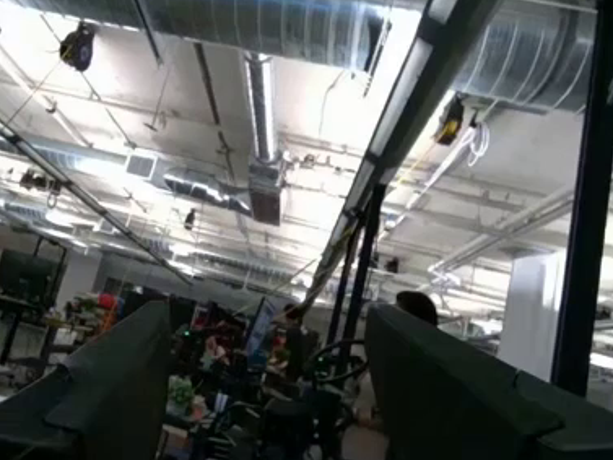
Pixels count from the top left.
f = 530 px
Operator: Is the spot at pixel column 404, row 25 or the spot at pixel column 460, row 272 the nearer one?
a: the spot at pixel column 460, row 272 b: the spot at pixel column 404, row 25
Robot: b
Operator: Please estimate how far the spot at pixel column 163, row 176 lies from the spot at pixel column 8, row 156.
a: 1.59 m b: 2.88 m
Robot: a
Operator: Which is closest to the camera between the spot at pixel column 259, row 213 and the spot at pixel column 339, row 426?
a: the spot at pixel column 339, row 426 b: the spot at pixel column 259, row 213
Robot: a
Operator: Not the pixel distance, the real one: how far is the spot at pixel column 460, row 272 from the spot at pixel column 259, row 213?
a: 1.97 m b: 0.89 m c: 1.33 m
Robot: a
